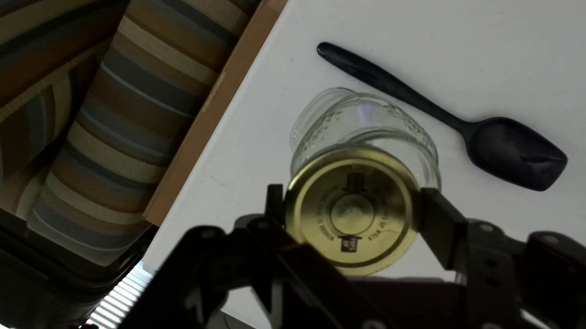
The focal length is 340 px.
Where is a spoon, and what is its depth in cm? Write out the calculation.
Location: (478, 134)
Edge pixels: (321, 56), (559, 175)
Apparent size = sqrt((559 - 321)**2 + (175 - 56)**2) = 266 px
True size ~ 24.6 cm
Depth = focal length * true size / apparent size = 340 * 24.6 / 266 = 31.4 cm
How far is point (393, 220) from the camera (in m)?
0.154
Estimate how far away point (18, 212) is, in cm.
43.2
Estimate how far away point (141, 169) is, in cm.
39.7
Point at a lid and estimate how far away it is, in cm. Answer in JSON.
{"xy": [352, 214], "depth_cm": 15.4}
